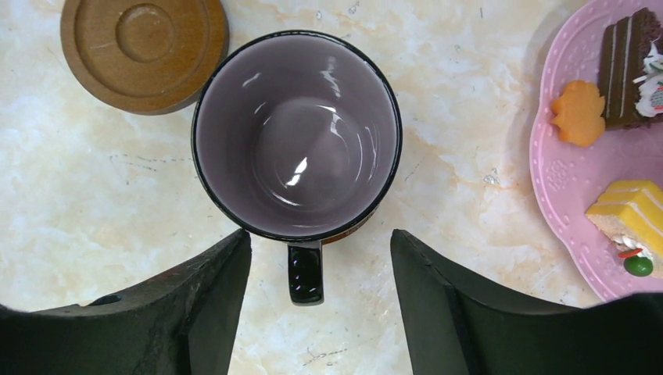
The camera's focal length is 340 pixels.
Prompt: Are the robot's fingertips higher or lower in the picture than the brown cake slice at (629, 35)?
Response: lower

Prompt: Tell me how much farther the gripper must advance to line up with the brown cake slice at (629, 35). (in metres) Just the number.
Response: 0.130

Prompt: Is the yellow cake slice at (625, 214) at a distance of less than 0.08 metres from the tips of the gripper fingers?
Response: no

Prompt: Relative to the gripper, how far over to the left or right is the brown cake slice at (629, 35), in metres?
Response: right 0.193

